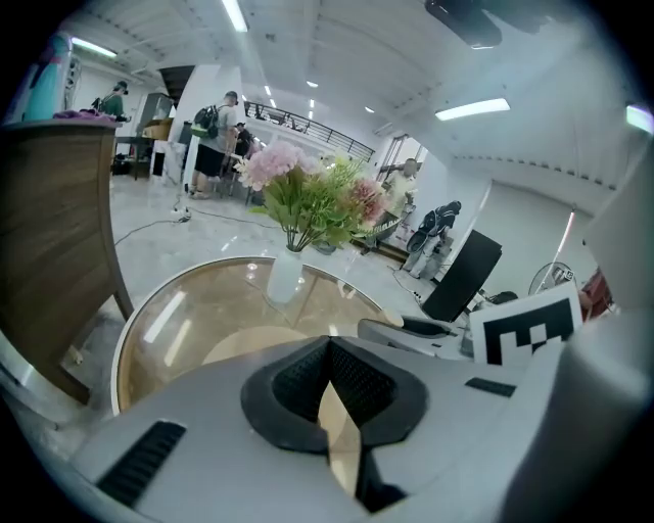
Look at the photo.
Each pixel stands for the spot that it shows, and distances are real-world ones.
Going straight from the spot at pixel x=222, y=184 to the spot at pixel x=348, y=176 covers 126.0in.
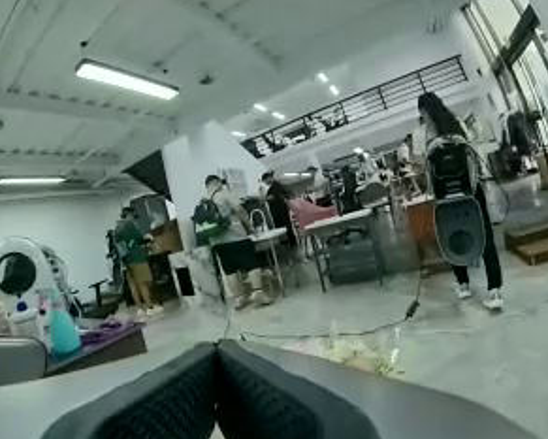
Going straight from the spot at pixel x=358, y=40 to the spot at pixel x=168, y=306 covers 172.9in.
